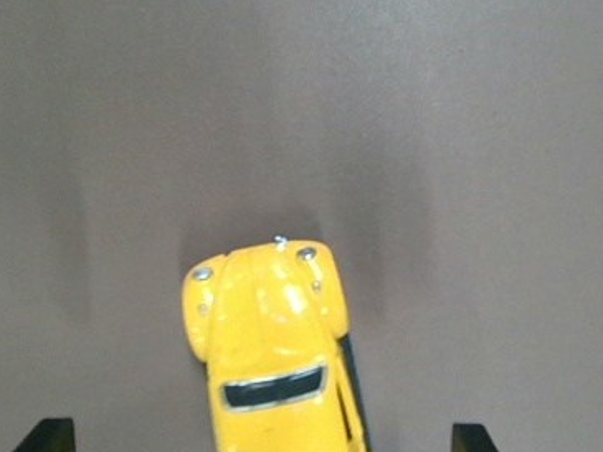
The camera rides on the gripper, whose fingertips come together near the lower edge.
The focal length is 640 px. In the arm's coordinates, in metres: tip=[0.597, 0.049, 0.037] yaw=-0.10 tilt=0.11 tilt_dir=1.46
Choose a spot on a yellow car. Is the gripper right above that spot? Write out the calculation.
Yellow car: pixel (265, 312)
Where the gripper would land: (270, 427)
Offset right in the image ≈ -0.002 m
Offset up in the image ≈ 0.029 m
Image right, in the arm's axes = (cos(yaw), sin(yaw)) = (cos(-0.10), sin(-0.10)) = (0.995, -0.100)
Image up, in the arm's axes = (-sin(yaw), cos(yaw)) = (0.100, 0.995)
Move = offset right × image right + offset up × image up = -0.002 × (0.995, -0.100) + 0.029 × (0.100, 0.995) = (0.001, 0.029) m
Goal = tip + move = (0.597, 0.049) + (0.001, 0.029) = (0.598, 0.078) m
Distance to move = √(0.001² + 0.029²) = 0.029 m
Lined up (within 0.02 m)? 0.029 ≥ 0.02, so no
